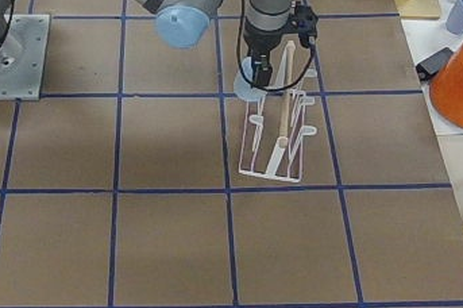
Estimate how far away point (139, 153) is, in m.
1.106
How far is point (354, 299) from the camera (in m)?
0.950
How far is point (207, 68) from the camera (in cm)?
121.9
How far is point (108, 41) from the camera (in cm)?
126.0
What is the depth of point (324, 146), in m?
1.108
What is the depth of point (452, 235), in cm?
100.7
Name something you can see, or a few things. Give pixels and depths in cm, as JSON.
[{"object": "black power adapter", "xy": [423, 70], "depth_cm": 126.1}]
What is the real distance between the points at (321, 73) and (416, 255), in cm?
45.4
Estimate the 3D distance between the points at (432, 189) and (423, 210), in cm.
5.6
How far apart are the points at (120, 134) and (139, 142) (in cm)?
4.8
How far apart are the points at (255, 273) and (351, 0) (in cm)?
77.0
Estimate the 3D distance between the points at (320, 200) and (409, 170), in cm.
21.1
